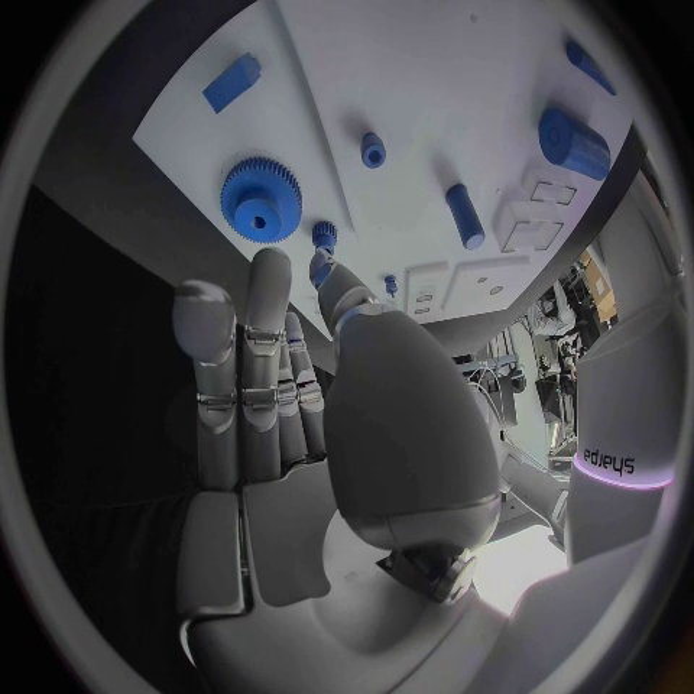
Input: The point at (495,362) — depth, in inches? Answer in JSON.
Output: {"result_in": 46.8}
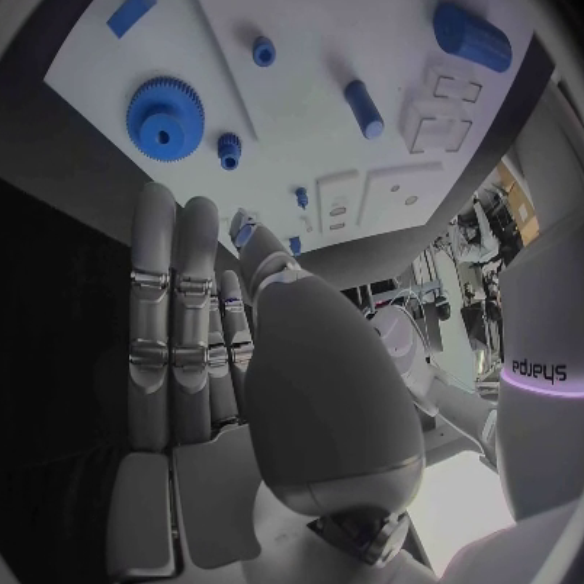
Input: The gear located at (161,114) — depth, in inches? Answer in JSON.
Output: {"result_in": 3.6}
